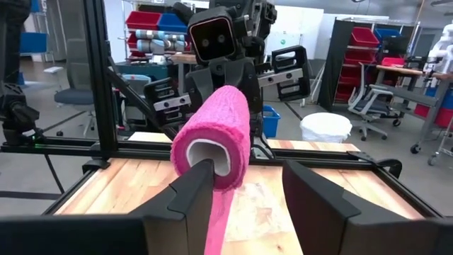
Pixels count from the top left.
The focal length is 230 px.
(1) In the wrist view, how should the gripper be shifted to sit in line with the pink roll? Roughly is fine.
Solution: left 17 mm; up 14 mm
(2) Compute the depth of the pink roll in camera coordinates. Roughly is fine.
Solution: around 106 mm
